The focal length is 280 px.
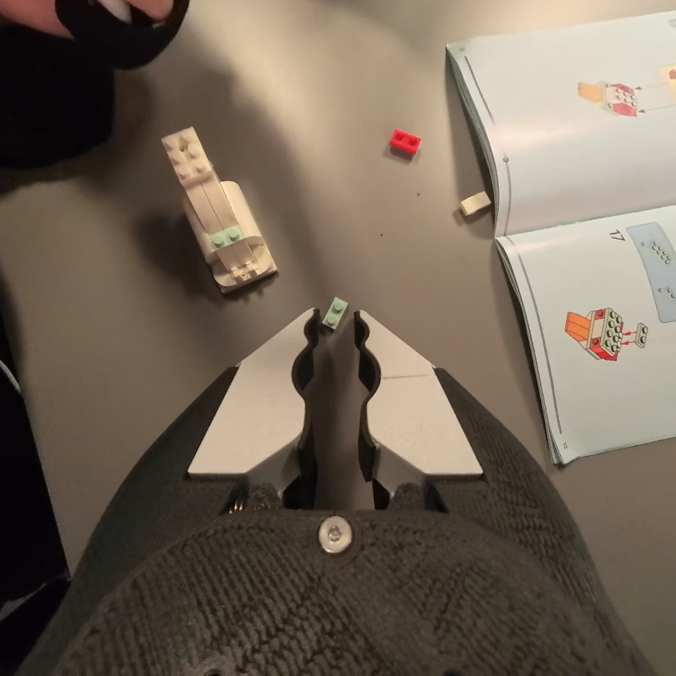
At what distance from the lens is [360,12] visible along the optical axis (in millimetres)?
174

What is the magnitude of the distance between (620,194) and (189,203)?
235 millimetres

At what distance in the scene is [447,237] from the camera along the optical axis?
0.530 ft

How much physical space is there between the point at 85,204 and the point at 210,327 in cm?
10.0

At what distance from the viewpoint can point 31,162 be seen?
15.7 cm

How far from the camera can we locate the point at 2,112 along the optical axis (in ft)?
0.481

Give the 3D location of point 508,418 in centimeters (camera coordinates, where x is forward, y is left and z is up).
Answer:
(15.2, -9.1, -4.3)

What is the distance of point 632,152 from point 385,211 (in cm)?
13.7

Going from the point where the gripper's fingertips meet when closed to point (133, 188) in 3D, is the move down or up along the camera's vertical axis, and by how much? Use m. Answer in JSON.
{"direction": "up", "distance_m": 0.071}

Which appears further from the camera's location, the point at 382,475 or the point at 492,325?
the point at 492,325

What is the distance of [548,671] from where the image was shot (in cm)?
3.7

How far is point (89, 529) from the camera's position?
142 millimetres

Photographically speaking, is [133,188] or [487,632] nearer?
[487,632]

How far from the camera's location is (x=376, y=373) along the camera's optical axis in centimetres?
9.5

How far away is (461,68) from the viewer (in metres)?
0.166

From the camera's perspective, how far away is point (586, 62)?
6.59 inches

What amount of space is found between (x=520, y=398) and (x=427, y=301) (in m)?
0.072

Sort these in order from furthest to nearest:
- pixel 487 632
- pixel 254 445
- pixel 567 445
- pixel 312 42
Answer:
pixel 312 42 > pixel 567 445 > pixel 254 445 > pixel 487 632

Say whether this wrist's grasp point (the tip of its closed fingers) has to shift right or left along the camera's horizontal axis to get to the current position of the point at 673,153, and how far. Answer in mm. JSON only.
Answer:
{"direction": "right", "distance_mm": 185}

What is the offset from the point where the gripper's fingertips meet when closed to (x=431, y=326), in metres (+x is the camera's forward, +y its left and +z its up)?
(0.003, -0.052, -0.007)

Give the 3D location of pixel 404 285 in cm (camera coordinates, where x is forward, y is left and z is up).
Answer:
(15.9, -3.7, 3.0)

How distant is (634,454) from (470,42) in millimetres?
254

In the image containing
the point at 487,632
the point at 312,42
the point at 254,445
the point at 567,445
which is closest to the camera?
the point at 487,632

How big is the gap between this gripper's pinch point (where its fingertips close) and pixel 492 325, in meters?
0.086

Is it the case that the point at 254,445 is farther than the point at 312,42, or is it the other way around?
the point at 312,42

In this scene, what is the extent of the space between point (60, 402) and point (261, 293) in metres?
0.118

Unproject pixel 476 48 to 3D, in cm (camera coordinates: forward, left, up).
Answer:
(17.0, -8.3, 17.4)
